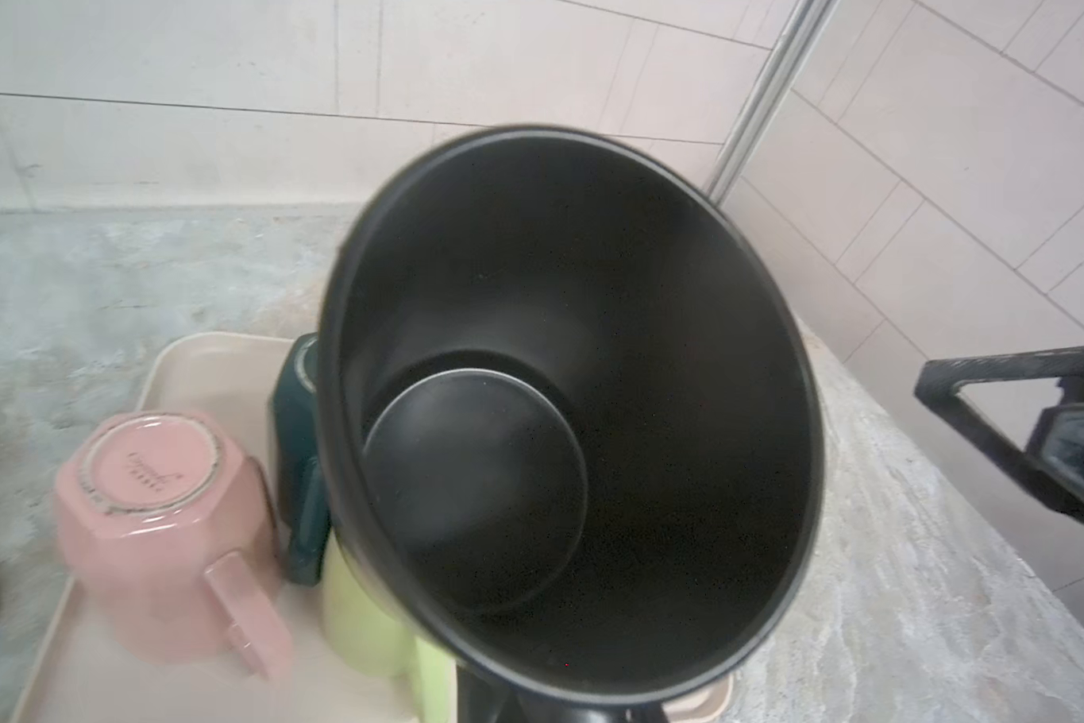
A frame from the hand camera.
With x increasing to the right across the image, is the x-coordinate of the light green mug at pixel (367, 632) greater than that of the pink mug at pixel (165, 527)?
yes

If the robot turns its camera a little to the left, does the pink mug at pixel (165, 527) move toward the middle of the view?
yes

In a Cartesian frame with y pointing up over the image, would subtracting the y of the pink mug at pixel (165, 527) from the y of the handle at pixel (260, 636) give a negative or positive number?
negative

